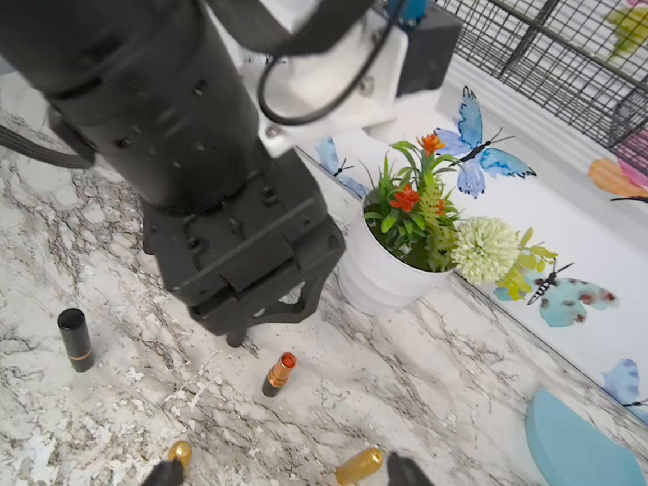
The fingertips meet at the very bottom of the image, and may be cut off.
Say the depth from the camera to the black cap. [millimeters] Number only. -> 299
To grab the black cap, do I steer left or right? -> left
